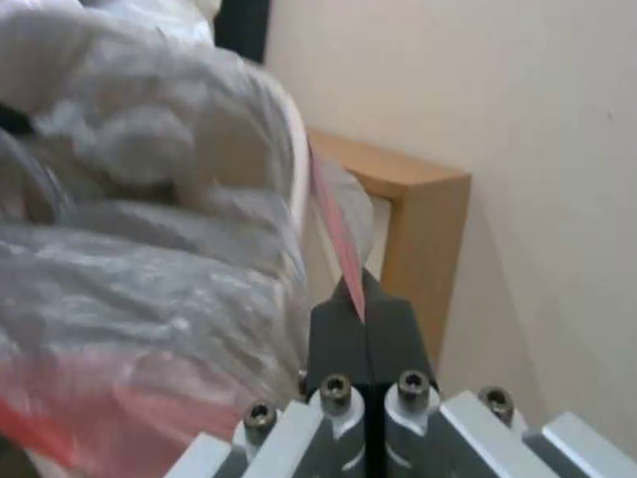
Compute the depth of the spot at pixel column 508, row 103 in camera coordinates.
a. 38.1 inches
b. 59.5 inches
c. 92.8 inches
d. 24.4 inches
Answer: d
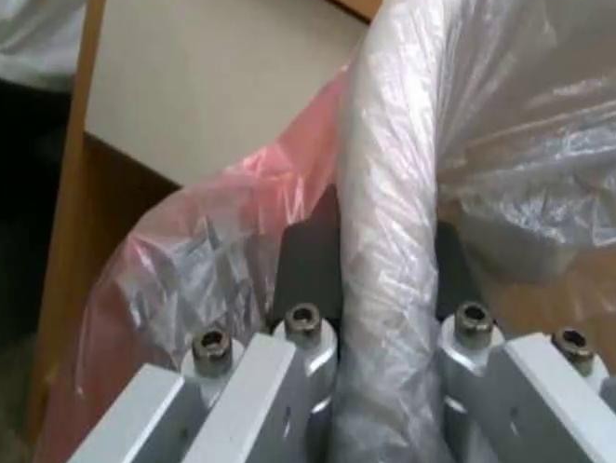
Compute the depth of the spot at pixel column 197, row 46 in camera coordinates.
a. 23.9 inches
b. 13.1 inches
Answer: b
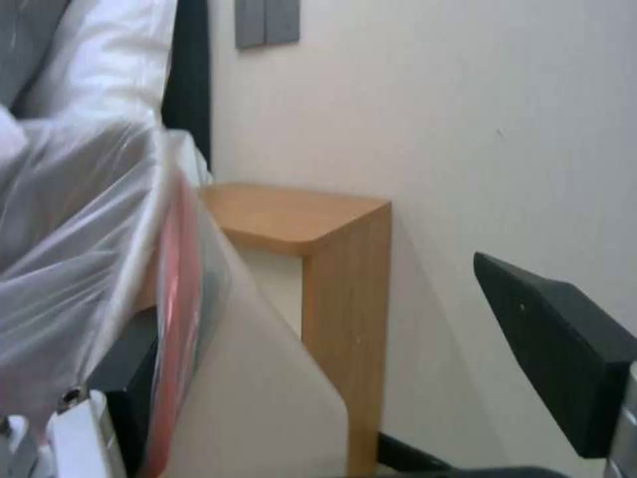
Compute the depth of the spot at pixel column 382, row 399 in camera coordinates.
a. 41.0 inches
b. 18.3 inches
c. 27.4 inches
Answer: c
